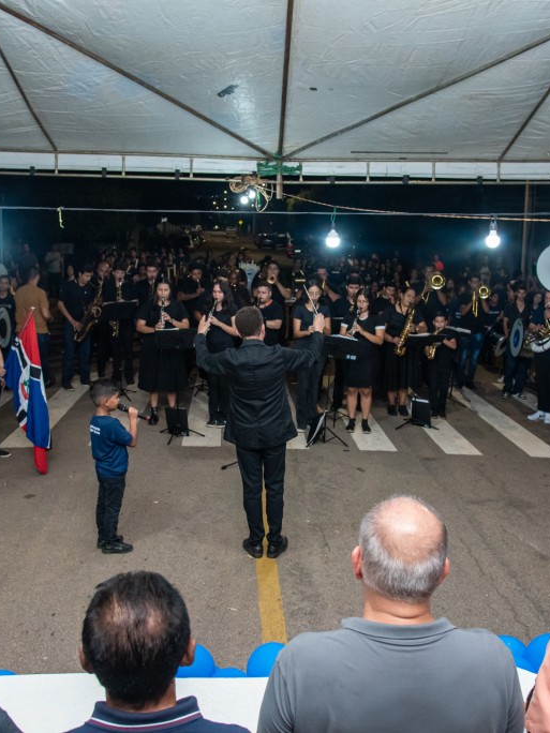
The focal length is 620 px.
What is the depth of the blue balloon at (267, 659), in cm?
295.1
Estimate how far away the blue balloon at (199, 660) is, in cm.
290.6
